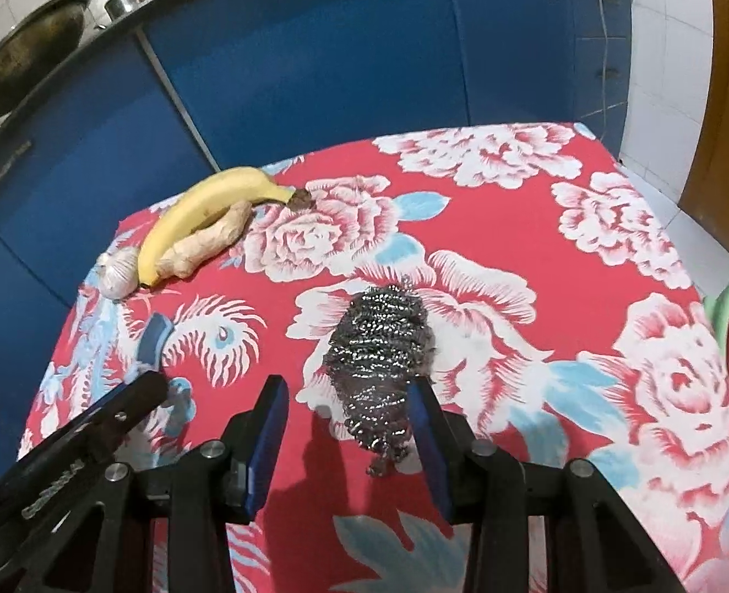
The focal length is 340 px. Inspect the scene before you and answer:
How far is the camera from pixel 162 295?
0.796 feet

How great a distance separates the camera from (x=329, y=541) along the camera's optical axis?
11.6 centimetres

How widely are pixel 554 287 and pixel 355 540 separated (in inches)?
6.17

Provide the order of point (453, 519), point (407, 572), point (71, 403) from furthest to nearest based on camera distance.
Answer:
1. point (71, 403)
2. point (407, 572)
3. point (453, 519)

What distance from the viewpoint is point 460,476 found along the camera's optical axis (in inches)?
2.88

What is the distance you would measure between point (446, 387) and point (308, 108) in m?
0.462

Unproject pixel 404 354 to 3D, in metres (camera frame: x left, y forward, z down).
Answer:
(-0.016, 0.130, 0.022)

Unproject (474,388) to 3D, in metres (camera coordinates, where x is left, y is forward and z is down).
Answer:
(-0.050, 0.144, 0.041)

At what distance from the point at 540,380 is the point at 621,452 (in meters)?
0.054

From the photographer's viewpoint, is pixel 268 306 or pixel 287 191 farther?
pixel 287 191

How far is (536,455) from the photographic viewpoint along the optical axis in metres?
0.117

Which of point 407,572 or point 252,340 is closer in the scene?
point 407,572

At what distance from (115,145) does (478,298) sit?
495mm

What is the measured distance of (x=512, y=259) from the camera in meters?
0.179

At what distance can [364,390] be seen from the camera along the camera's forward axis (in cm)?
12.6

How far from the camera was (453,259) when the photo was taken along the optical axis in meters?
0.190

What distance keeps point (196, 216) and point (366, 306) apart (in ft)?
0.674

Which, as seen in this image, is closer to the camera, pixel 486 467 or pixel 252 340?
pixel 486 467

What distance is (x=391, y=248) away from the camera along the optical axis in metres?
0.207

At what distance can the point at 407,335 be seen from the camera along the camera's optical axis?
13.2 centimetres

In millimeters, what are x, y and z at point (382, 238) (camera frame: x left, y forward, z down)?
(-12, 214, -37)

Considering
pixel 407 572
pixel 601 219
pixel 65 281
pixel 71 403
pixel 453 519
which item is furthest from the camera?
pixel 65 281

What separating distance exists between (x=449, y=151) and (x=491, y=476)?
0.255m
